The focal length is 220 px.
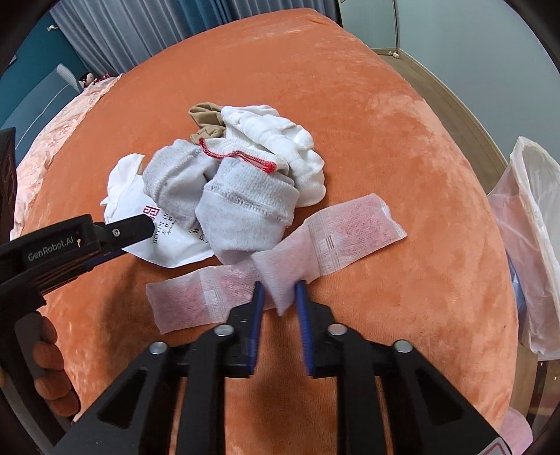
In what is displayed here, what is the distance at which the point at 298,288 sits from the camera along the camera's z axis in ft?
0.37

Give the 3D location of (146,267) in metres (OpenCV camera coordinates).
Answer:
(-0.122, 0.029, 0.168)

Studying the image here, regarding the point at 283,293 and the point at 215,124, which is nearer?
the point at 283,293

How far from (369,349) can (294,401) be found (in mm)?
75

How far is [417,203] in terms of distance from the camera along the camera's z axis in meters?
0.14

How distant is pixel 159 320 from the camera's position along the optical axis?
0.440 feet

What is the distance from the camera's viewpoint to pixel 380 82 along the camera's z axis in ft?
0.71

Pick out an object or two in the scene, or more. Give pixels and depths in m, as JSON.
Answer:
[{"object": "long white gauze wrapper", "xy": [354, 228], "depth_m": 0.134}]

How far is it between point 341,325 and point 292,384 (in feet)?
0.21

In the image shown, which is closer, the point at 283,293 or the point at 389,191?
the point at 283,293

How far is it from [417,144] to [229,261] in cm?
19.2

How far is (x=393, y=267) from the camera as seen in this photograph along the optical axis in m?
0.12

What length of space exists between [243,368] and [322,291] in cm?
7.7

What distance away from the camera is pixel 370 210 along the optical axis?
5.38 inches

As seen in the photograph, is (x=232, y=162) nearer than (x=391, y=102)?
Yes

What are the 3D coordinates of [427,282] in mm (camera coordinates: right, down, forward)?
(94, 30, 115)

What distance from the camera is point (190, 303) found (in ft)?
0.45

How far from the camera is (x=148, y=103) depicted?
1.194 feet
